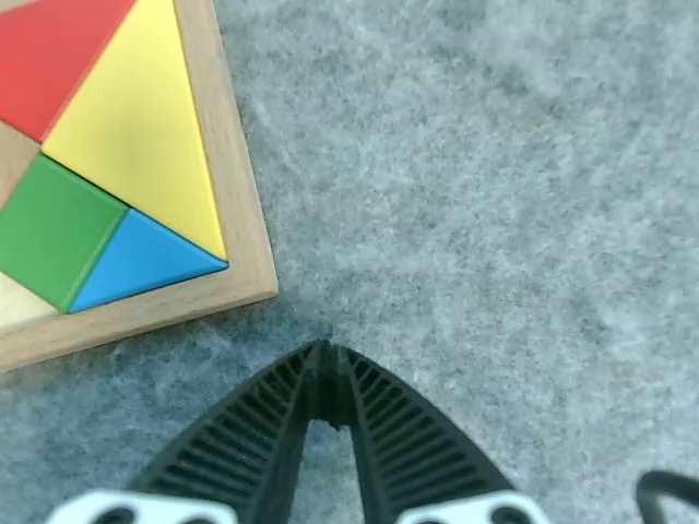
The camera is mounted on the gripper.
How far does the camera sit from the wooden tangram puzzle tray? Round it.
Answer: 14 cm
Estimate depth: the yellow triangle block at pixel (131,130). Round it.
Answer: 14 cm
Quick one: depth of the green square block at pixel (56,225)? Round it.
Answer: 14 cm
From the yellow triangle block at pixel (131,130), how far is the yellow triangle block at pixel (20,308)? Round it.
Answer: 6 cm
